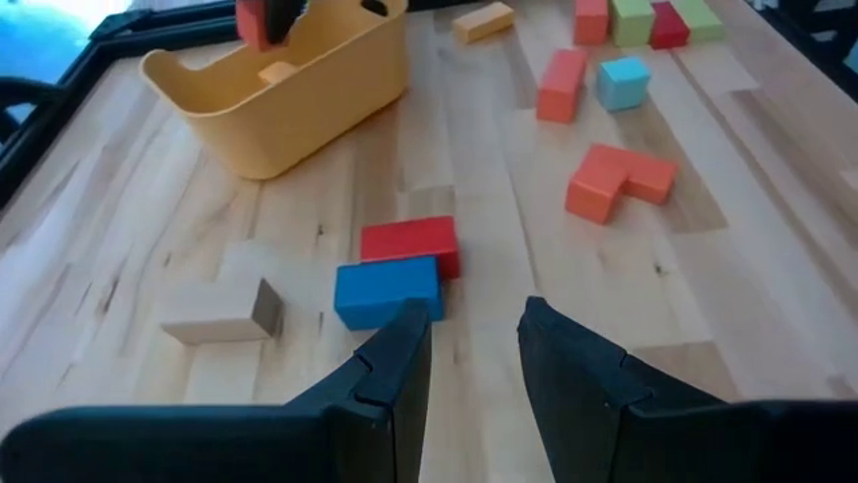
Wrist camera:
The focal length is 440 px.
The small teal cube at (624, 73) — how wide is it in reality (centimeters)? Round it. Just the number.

4

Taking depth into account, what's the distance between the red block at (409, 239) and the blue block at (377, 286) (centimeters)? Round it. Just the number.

4

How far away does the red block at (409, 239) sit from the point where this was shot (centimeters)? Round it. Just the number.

27

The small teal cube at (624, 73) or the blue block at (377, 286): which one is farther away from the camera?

small teal cube

